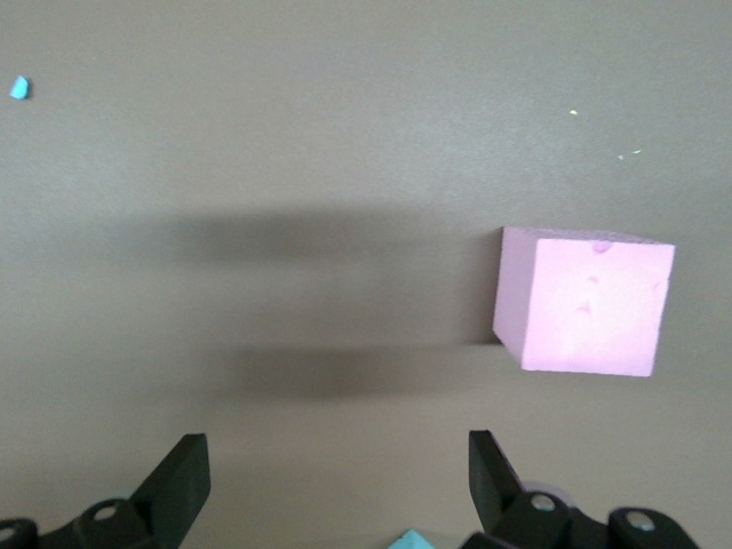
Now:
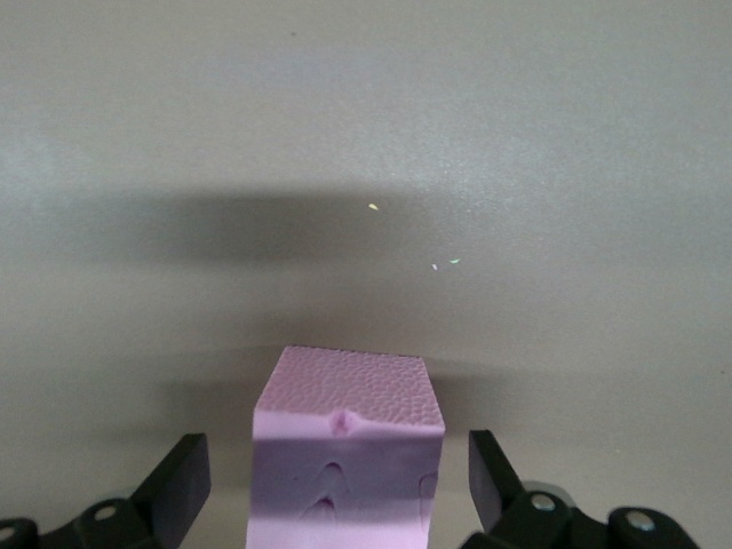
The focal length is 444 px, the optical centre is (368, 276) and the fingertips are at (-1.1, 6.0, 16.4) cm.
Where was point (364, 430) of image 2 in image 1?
[616, 250]
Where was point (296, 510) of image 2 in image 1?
[563, 316]
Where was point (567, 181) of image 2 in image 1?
out of view
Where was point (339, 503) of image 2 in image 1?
[594, 309]
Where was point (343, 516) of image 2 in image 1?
[597, 318]
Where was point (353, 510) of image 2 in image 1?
[605, 314]
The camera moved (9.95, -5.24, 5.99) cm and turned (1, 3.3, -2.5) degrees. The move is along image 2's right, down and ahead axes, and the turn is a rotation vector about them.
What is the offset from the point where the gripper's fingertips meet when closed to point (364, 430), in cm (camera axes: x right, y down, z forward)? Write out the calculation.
In image 1: (616, 250)
Lens distortion: small
Without the rotation = (616, 250) rotated by (-1, -3.3, 2.5) degrees = (584, 268)
Disparity in x = 584 − 364 = 220 px
Pixels from centre = 584 − 368 = 216 px
Depth = (focal length × move right − pixels from centre × move ahead) ÷ disparity = (444 × 9.95 − 216 × 5.99) ÷ 220 = (4417.8 − 1293.84) ÷ 220 = 3123.96 ÷ 220 = 14.2 cm
Right of the camera = (x − centre x) × depth ÷ focal length = (364 − 368) × 14.2 ÷ 444 = -0.1 cm
Down from the camera = (y − centre y) × depth ÷ focal length = (430 − 276) × 14.2 ÷ 444 = 4.9 cm
From the fingertips = (right, down, depth) − fingertips = (-0.1, 4.9, 14.2) − (-1.1, 6.0, 16.4) = (1.0, -1.1, -2.2) cm
Would the fingertips close on that exact spot? maybe
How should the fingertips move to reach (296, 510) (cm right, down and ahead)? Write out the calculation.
In image 1: (563, 316)
Lens distortion: small
Without the rotation = (563, 316) rotated by (-1, -3.3, 2.5) degrees = (532, 331)
Disparity in x = 532 − 296 = 236 px
Pixels from centre = 532 − 368 = 164 px
Depth = (focal length × move right − pixels from centre × move ahead) ÷ disparity = (444 × 9.95 − 164 × 5.99) ÷ 236 = (4417.8 − 982.36) ÷ 236 = 3435.44 ÷ 236 = 14.6 cm
Right of the camera = (x − centre x) × depth ÷ focal length = (296 − 368) × 14.6 ÷ 444 = -2.4 cm
Down from the camera = (y − centre y) × depth ÷ focal length = (510 − 276) × 14.6 ÷ 444 = 7.7 cm
From the fingertips = (right, down, depth) − fingertips = (-2.4, 7.7, 14.6) − (-1.1, 6.0, 16.4) = (-1.3, 1.7, -1.8) cm
Would the fingertips close on that exact spot? maybe
